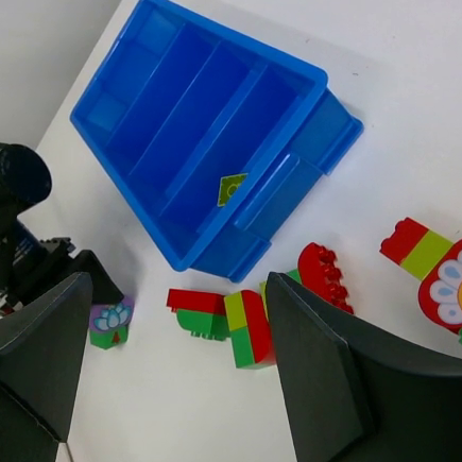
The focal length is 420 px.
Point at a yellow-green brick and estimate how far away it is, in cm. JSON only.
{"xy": [431, 247], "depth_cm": 27.5}
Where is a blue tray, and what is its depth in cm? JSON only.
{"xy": [191, 104], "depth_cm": 47.1}
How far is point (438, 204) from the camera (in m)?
0.310
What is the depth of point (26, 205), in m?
0.363
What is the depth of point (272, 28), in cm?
48.3
